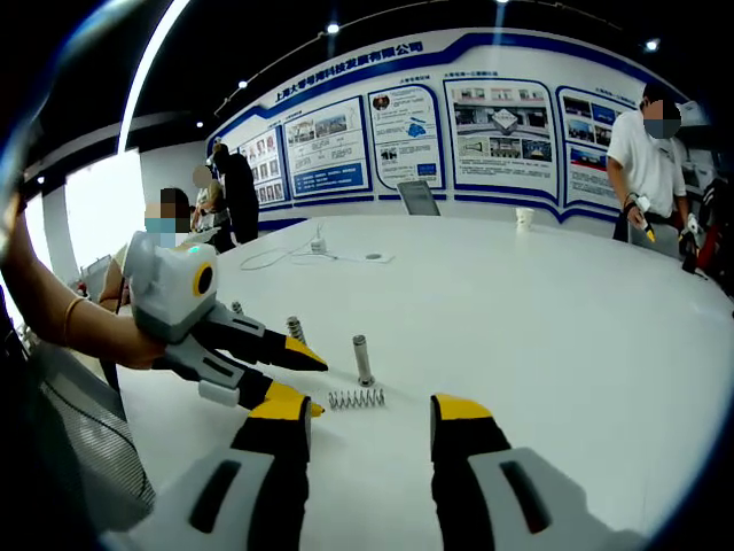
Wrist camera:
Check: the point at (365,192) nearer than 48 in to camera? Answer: No.
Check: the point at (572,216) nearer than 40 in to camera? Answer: No.
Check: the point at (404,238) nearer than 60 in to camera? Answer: Yes.
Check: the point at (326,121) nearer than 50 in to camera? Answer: No.
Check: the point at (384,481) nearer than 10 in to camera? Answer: Yes.
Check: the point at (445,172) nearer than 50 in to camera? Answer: No.
